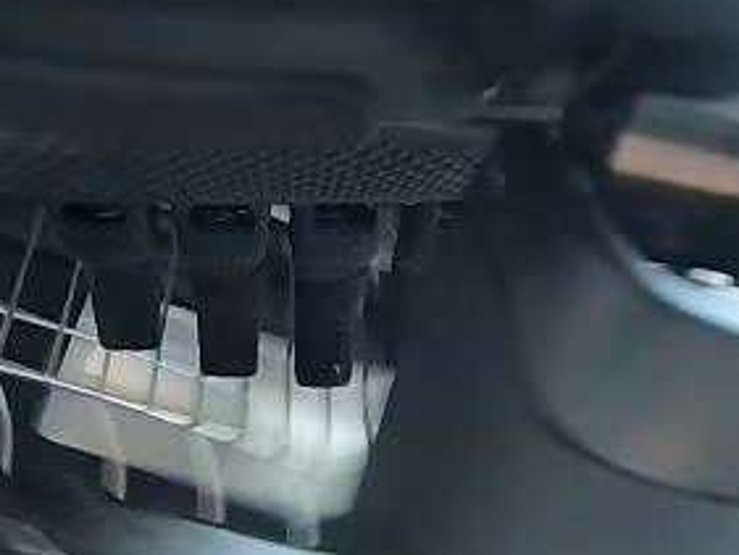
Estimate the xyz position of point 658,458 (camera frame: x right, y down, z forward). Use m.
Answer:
(0.022, 0.014, 0.062)

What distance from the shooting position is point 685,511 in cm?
6.3

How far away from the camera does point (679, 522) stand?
6.4 centimetres

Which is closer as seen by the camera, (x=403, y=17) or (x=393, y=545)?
(x=403, y=17)

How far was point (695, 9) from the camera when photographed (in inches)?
2.18

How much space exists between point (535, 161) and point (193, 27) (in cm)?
2.7

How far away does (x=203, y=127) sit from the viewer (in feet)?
0.224

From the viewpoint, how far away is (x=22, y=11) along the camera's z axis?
0.186ft

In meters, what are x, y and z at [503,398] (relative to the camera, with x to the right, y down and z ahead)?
(0.011, 0.010, 0.065)

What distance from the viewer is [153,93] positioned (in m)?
0.062

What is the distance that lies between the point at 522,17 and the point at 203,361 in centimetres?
11.7

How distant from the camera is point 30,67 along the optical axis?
60 millimetres

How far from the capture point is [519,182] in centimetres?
6.3

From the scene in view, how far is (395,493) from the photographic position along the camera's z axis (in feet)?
0.251

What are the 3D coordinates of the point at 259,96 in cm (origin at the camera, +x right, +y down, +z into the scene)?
(-0.9, -1.4, 6.3)

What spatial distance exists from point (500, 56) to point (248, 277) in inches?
3.64
